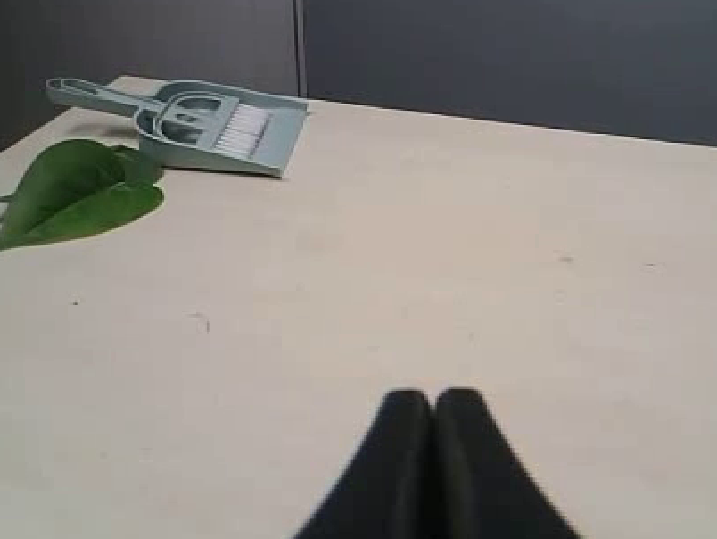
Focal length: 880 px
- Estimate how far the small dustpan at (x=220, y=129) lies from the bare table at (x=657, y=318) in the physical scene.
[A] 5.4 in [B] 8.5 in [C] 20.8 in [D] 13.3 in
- D
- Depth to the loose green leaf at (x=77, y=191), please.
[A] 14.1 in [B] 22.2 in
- B
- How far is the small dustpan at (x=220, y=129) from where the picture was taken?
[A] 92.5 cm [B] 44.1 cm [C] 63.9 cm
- C
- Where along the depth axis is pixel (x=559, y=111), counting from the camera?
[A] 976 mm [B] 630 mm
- A
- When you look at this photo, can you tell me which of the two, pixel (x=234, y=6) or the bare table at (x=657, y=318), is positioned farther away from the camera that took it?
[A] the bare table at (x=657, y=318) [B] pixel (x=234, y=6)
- B
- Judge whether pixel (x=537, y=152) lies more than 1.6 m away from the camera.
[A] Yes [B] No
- B
